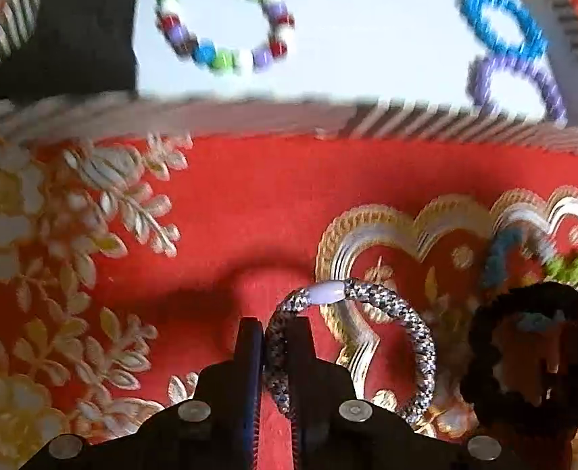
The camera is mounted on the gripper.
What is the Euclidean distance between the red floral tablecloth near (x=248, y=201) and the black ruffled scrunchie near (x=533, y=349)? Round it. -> 16 cm
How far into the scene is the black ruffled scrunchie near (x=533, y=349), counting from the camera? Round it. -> 18 cm
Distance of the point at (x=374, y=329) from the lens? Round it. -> 17 cm
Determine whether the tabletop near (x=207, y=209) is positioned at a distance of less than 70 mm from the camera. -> no
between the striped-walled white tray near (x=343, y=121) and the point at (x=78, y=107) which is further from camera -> the striped-walled white tray near (x=343, y=121)
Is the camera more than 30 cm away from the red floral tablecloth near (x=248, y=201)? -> no
